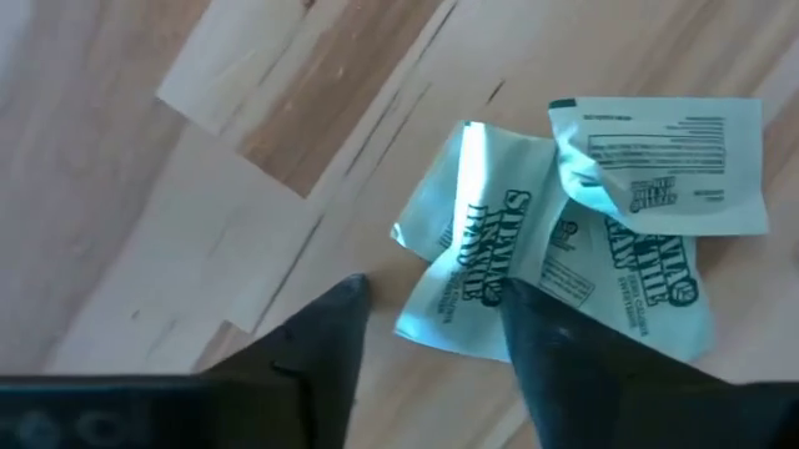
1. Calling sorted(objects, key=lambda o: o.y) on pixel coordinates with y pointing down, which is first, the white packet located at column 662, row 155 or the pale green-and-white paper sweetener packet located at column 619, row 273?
The white packet.
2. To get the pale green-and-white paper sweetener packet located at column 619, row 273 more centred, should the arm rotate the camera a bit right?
Yes.
